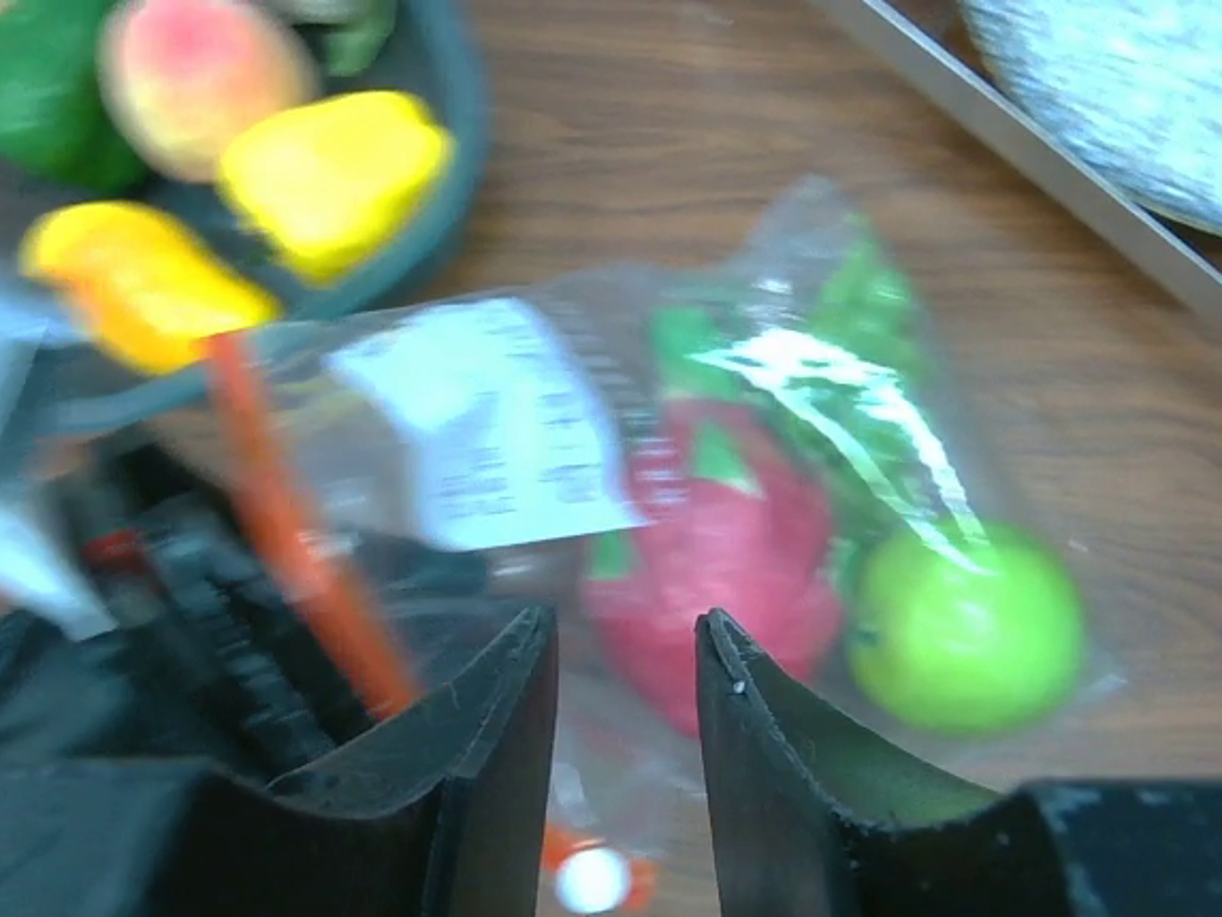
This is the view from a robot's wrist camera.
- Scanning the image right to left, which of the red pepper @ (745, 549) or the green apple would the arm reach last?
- The red pepper
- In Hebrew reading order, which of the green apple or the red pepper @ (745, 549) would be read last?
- The red pepper
